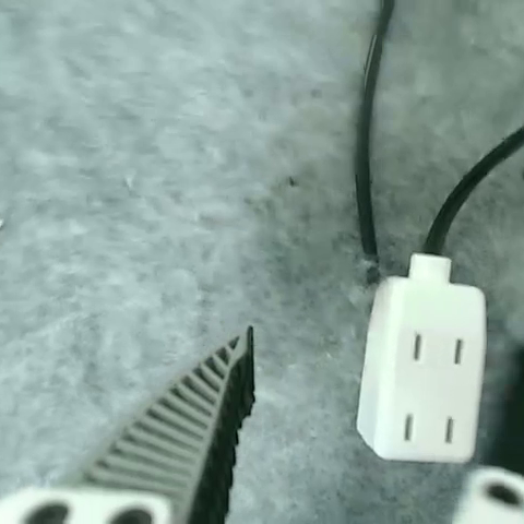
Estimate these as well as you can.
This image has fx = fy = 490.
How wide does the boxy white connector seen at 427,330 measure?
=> 3.2 cm
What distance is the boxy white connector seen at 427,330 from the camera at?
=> 13.1 cm
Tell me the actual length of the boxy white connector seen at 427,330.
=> 5.5 cm
